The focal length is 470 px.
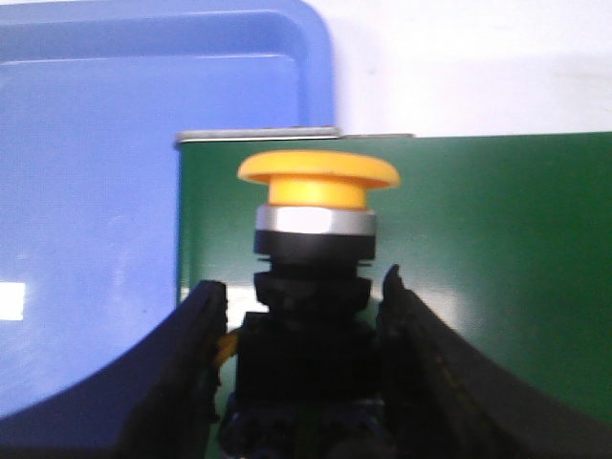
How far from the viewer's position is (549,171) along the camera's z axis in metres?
0.201

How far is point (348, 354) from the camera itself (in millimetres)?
106

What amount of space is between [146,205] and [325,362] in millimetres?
210

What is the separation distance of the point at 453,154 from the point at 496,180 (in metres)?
0.021

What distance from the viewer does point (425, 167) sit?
0.677ft

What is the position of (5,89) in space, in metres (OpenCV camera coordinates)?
(-0.200, -0.079, 0.313)

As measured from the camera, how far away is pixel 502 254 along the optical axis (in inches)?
7.70

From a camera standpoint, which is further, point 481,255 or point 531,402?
point 481,255

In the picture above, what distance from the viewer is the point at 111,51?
0.304 metres

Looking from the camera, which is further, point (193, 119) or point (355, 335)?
point (193, 119)

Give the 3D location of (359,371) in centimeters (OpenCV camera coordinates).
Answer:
(1.2, 3.7, 10.6)

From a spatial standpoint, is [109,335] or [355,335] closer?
[355,335]

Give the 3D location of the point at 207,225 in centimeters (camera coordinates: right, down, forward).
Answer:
(-4.5, 0.8, 21.3)

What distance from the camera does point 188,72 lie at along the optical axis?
0.303 m

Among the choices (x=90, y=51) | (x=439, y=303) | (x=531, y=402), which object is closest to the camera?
(x=531, y=402)

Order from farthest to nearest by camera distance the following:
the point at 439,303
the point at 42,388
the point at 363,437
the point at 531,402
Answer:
the point at 42,388
the point at 439,303
the point at 363,437
the point at 531,402

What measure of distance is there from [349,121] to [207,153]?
0.102m

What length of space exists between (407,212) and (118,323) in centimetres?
17.9

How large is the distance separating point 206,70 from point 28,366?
0.206m

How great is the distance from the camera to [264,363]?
0.349ft

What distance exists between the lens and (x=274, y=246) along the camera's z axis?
0.367 feet

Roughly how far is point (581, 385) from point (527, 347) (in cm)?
2.3

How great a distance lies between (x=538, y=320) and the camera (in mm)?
188
